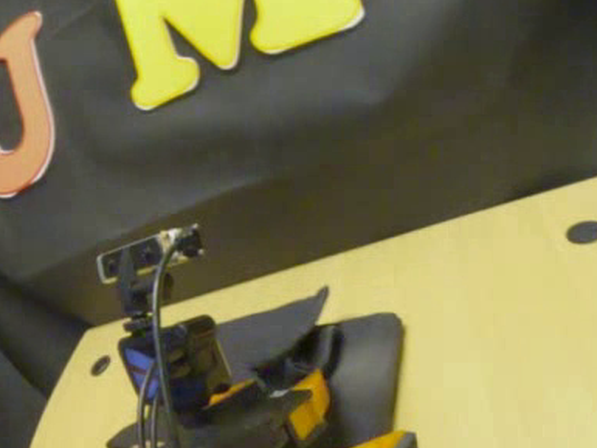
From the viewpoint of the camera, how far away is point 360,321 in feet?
1.933

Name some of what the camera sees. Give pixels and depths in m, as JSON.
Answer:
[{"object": "jeans", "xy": [365, 365], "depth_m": 0.516}]

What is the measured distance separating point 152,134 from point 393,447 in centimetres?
70.1

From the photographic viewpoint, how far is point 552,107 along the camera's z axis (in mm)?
603

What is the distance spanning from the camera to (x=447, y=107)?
63.4 cm

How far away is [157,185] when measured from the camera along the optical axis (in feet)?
2.579

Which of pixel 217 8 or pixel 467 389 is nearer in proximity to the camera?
pixel 467 389

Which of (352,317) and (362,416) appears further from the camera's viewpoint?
(352,317)

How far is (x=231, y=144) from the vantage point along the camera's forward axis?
725 millimetres

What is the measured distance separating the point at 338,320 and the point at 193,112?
390 mm

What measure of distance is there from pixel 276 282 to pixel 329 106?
32.0 centimetres

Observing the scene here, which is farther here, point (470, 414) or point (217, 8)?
point (217, 8)

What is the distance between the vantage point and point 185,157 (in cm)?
75.2

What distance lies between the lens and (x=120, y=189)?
0.806 meters

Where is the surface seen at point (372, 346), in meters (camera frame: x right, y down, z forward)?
(0.077, 0.153, 0.539)

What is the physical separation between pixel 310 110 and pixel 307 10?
6.07 inches

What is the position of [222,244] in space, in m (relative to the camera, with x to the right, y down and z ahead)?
(-0.128, 0.035, 0.821)

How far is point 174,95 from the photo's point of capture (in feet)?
2.337
